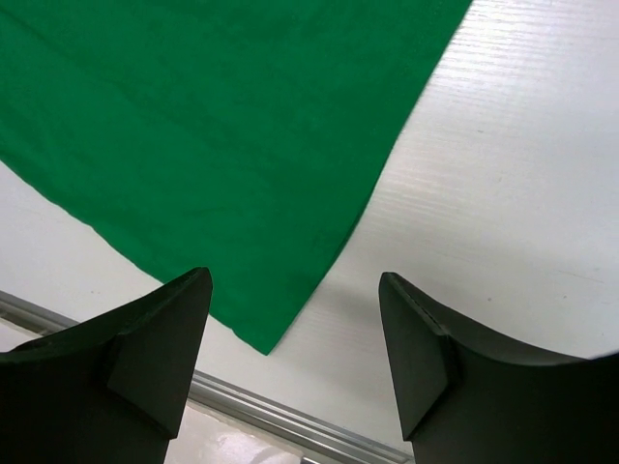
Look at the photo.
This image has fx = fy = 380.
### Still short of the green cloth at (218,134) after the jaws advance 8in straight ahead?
No.

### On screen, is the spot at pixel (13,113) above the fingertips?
Yes.

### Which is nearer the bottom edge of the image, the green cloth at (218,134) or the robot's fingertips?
The robot's fingertips.

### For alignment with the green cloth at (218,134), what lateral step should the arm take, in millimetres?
58mm left.

